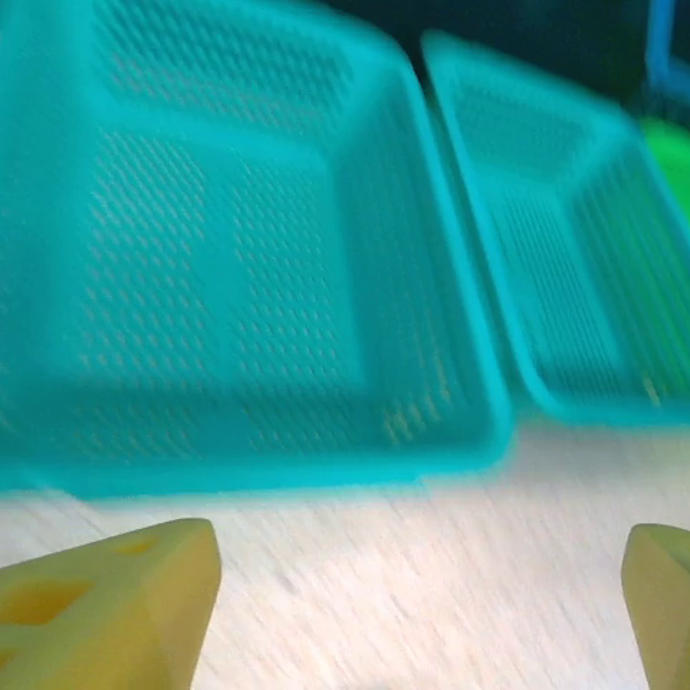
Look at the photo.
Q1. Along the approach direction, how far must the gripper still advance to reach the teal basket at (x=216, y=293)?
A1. Around 277 millimeters to go.

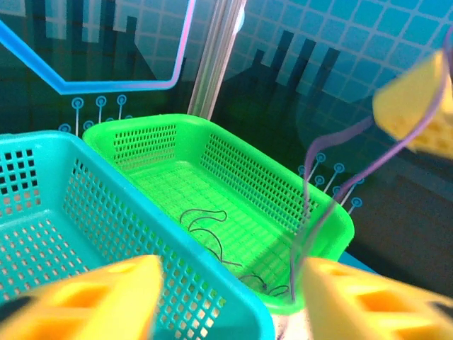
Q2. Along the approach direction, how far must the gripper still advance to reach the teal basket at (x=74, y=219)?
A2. Around 212 millimeters to go.

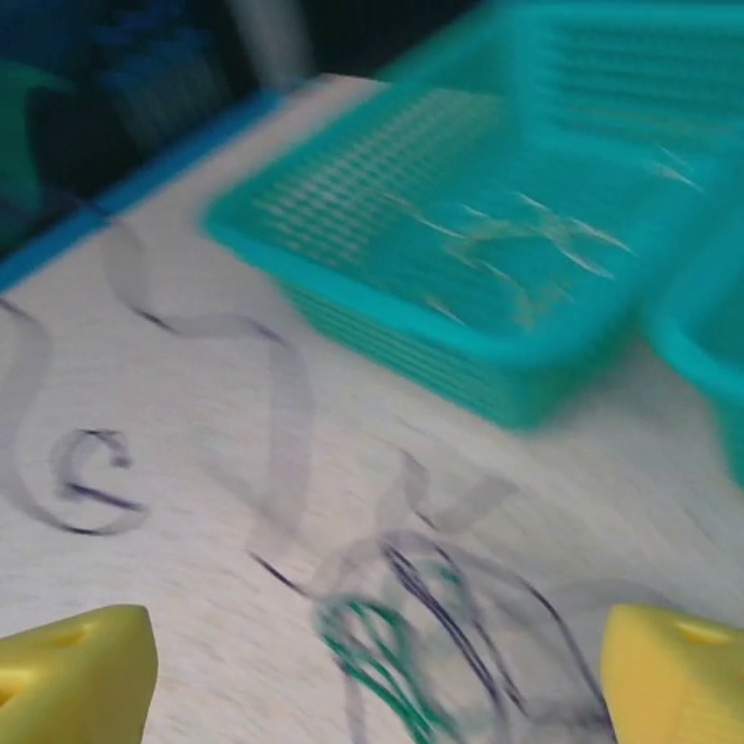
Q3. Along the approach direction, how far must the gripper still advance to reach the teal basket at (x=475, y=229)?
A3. Around 425 millimeters to go.

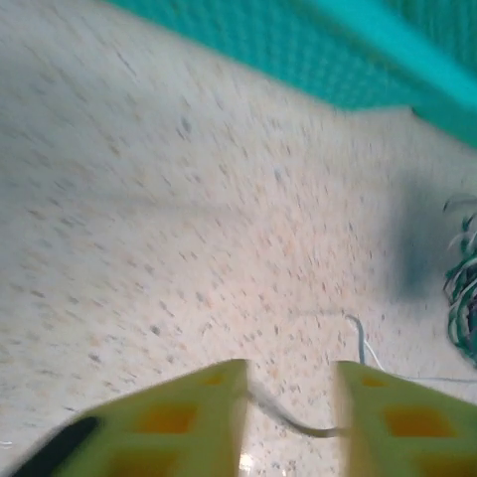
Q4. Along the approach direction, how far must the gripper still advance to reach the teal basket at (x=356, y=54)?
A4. Around 133 millimeters to go.

